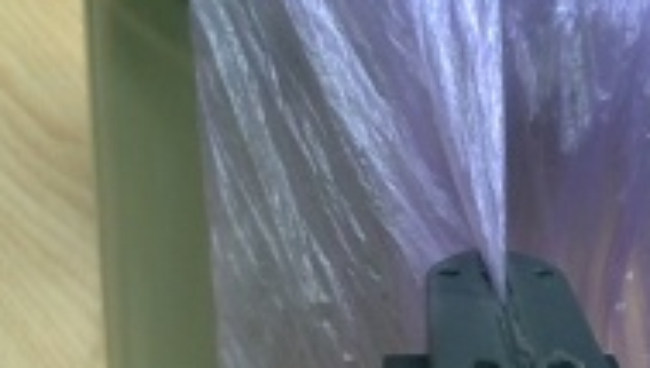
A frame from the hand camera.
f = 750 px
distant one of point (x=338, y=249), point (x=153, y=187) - Point (x=153, y=187).
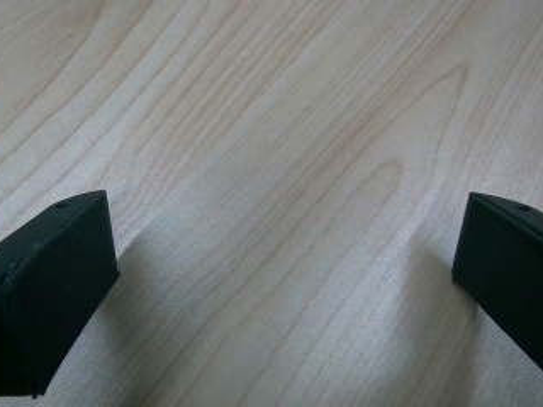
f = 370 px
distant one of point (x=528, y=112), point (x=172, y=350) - Point (x=528, y=112).
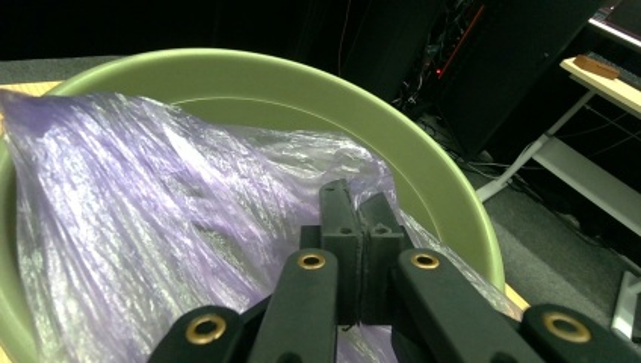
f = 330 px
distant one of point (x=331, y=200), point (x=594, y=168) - Point (x=594, y=168).
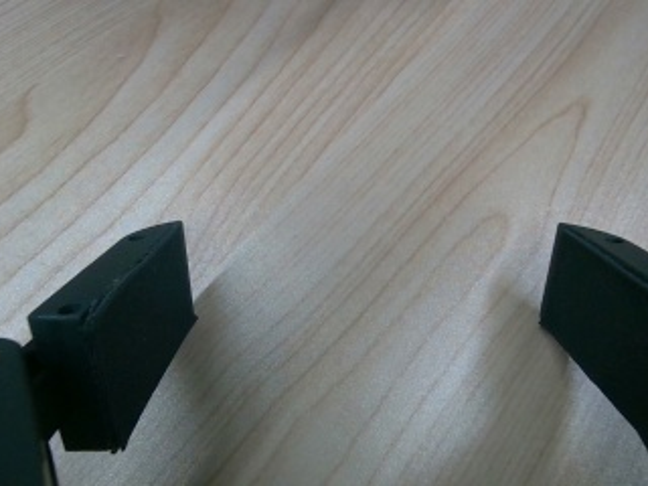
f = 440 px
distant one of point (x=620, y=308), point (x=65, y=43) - Point (x=65, y=43).
